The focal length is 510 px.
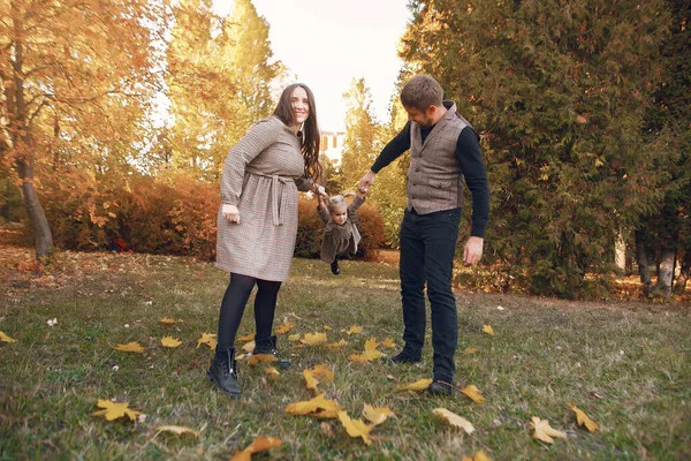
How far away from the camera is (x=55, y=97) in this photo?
618 cm

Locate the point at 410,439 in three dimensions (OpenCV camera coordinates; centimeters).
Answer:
(27, 88, 213)

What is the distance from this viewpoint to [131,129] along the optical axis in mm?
7238

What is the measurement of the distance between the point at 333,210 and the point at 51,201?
837 centimetres

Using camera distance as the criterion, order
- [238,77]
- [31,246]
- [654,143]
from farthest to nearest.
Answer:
[238,77] → [31,246] → [654,143]

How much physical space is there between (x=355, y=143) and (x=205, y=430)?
2068 centimetres

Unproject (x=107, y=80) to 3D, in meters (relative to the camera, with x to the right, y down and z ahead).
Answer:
(-2.90, -1.83, 6.20)

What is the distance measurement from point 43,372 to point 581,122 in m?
6.78

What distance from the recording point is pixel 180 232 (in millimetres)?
10891

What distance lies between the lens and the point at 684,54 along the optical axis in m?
7.43

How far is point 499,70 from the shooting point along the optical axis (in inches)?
291

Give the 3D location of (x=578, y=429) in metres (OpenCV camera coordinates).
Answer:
(1.06, 0.90, 2.31)

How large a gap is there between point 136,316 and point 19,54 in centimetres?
381

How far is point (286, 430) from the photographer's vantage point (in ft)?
7.14

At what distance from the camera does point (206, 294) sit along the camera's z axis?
5820 millimetres

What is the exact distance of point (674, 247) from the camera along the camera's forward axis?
791cm

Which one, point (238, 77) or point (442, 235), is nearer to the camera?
point (442, 235)

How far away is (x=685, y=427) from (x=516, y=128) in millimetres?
5607

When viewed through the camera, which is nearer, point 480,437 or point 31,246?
point 480,437

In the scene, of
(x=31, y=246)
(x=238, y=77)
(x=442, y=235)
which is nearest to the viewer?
(x=442, y=235)

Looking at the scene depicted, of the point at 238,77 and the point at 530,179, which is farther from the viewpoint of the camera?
the point at 238,77

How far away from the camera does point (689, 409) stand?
236 cm

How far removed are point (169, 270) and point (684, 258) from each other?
27.4 feet
